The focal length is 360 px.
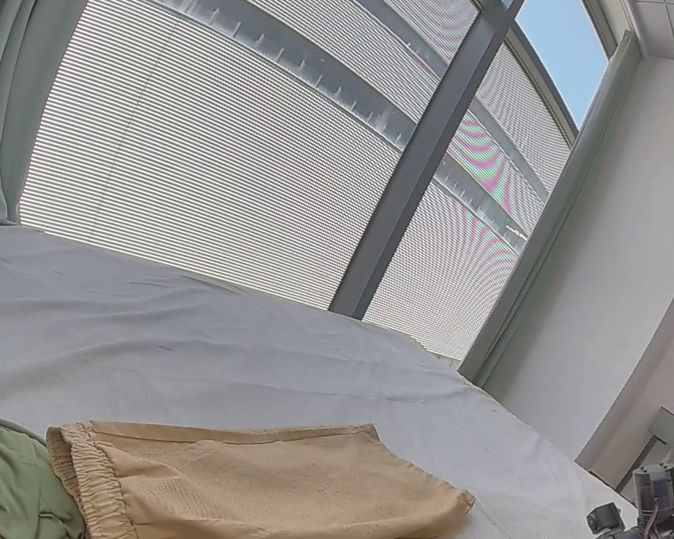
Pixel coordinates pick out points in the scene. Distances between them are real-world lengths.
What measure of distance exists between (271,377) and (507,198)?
1815 millimetres

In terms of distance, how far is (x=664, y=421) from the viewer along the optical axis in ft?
4.927

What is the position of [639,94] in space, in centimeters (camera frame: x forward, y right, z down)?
(187.1, 189.4, -128.7)

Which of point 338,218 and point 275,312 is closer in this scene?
point 275,312

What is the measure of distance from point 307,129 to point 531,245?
1.437m

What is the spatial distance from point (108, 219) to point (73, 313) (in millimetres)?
648

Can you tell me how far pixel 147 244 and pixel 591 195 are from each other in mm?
2326

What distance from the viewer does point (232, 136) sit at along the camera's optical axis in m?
1.212

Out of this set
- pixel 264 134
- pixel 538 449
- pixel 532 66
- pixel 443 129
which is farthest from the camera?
pixel 532 66

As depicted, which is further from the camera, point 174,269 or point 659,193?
point 659,193

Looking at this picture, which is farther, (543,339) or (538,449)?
(543,339)

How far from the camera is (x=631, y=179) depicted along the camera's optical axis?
1.787m

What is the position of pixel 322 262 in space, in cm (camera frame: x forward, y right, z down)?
(157.0, -6.1, -3.3)

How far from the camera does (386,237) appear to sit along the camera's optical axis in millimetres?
1566

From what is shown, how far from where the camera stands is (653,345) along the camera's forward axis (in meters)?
1.535

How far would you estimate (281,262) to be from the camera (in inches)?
57.30

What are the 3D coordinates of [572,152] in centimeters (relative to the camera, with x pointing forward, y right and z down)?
(199.4, 141.3, -79.7)

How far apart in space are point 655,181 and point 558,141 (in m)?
0.642

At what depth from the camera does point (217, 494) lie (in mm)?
265

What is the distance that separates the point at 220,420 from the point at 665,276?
2.209m

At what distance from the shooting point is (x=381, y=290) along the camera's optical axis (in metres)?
1.680

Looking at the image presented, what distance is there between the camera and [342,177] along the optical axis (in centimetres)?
149.8

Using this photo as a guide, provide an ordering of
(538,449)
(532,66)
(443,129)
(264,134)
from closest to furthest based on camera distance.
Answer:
1. (538,449)
2. (264,134)
3. (443,129)
4. (532,66)
